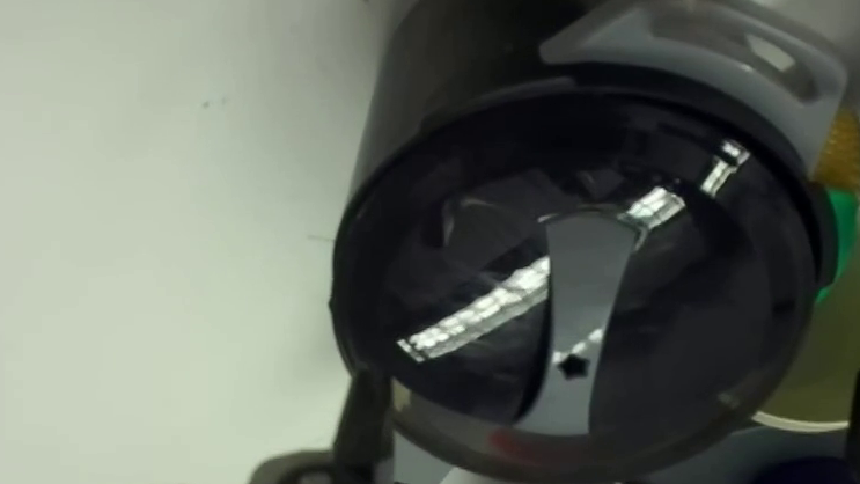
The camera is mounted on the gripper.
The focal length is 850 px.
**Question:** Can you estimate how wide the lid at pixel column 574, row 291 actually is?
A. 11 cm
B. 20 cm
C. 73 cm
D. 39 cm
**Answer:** A

